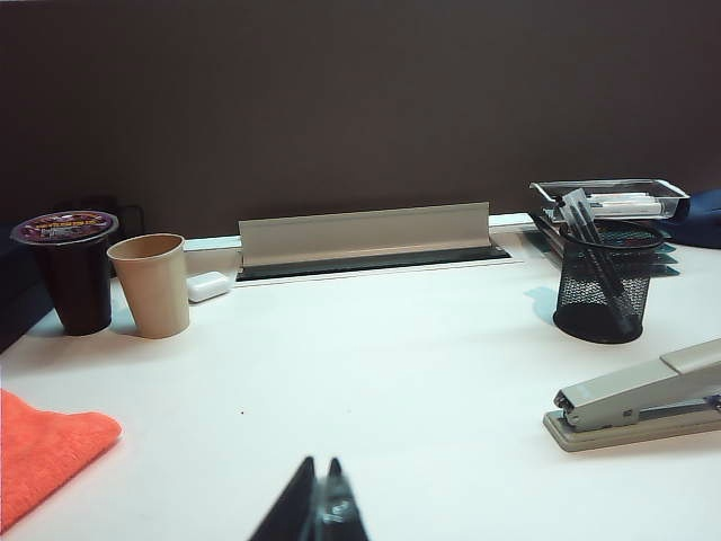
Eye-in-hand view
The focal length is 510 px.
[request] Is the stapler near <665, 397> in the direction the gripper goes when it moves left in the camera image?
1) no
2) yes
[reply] 1) no
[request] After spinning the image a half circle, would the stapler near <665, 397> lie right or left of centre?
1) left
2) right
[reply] 1) left
